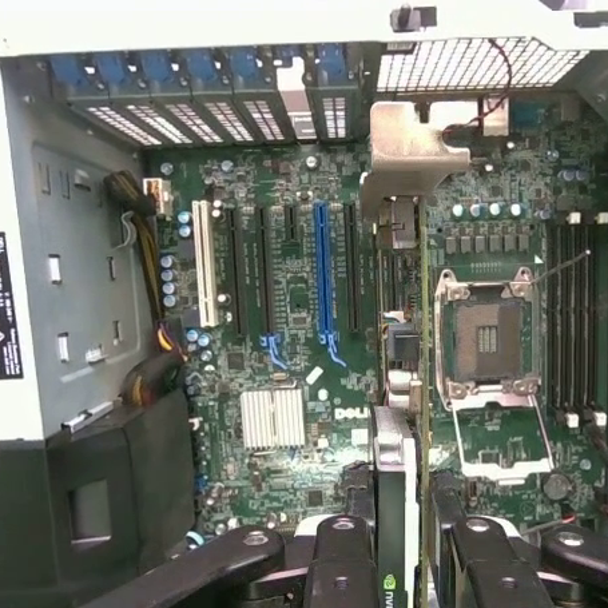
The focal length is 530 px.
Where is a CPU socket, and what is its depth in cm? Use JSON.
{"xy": [487, 357], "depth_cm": 37.9}
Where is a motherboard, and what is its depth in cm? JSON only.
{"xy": [299, 317], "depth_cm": 37.3}
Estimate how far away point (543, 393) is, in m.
0.384
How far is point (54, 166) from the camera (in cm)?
25.3
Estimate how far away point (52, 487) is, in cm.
23.6
